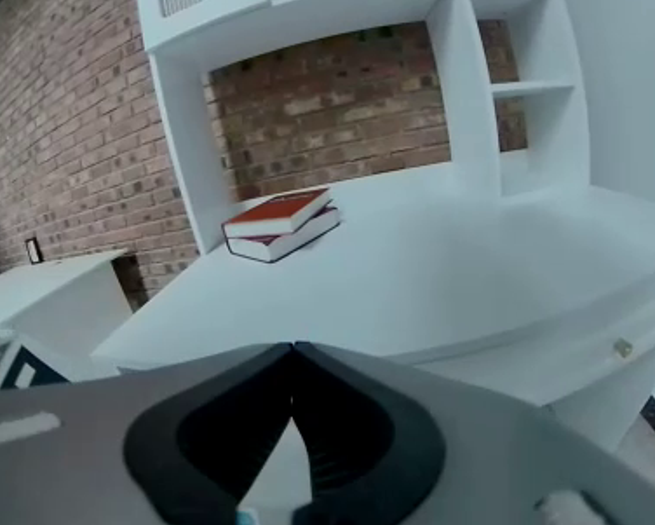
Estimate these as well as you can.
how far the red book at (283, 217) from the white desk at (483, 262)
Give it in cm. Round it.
34
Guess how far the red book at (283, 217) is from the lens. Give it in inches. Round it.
19
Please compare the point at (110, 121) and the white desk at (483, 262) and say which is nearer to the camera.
white desk at (483, 262)
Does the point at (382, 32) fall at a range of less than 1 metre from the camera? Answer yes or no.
Yes.
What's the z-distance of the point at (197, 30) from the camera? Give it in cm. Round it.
38
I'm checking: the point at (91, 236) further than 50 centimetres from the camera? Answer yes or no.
Yes.
